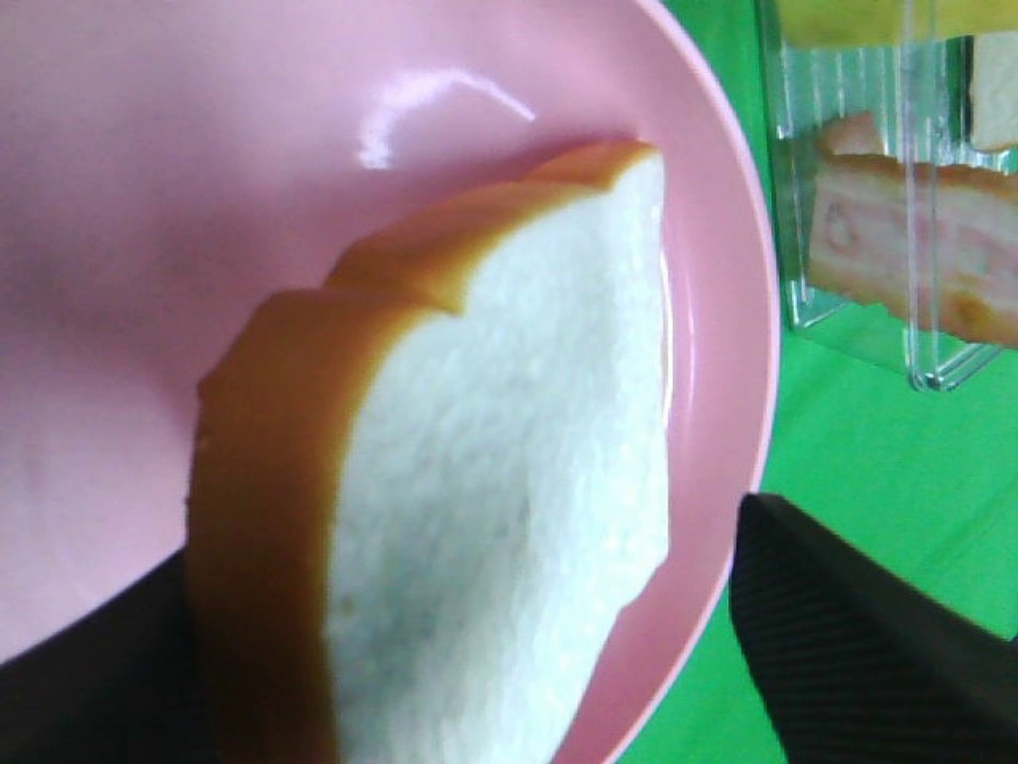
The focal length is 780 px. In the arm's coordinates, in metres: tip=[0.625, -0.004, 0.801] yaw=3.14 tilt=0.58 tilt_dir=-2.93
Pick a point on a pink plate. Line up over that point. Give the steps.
Pink plate: pixel (199, 147)
Spot straight below the gripper: (352, 435)
Offset right in the picture ~ -0.027 m
Offset up in the picture ~ 0.059 m
Picture right, in the arm's axes = (cos(yaw), sin(yaw)) = (cos(3.14), sin(3.14)) = (-1.000, 0.002)
Picture up, in the arm's axes = (-sin(yaw), cos(yaw)) = (-0.002, -1.000)
Move = offset right * picture right + offset up * picture up = -0.027 * (-1.000, 0.002) + 0.059 * (-0.002, -1.000) = (0.027, -0.059) m
Target = tip + move = (0.625, -0.004) + (0.027, -0.059) = (0.652, -0.063) m
Length of the move = sqrt(0.027**2 + (-0.059)**2) = 0.065 m
Already lined up (within 0.02 m)? 0.065 >= 0.02, so no
